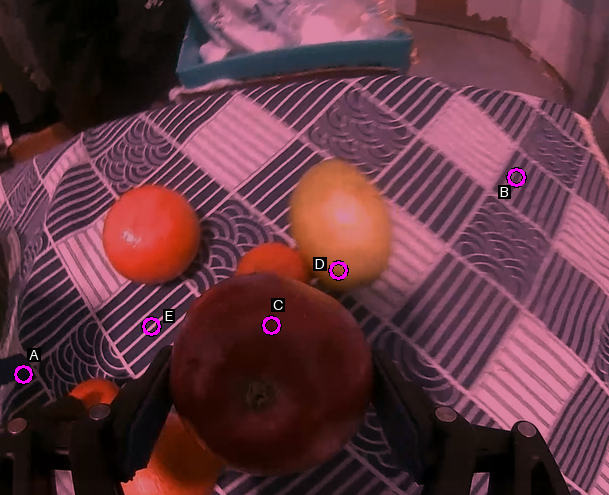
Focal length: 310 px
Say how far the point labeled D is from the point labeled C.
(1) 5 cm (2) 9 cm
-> 2
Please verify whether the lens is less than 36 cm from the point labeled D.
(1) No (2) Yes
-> 2
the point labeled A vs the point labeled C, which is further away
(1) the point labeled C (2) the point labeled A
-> 2
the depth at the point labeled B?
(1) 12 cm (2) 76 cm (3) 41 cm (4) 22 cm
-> 4
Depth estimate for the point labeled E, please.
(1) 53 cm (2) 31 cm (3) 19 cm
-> 3
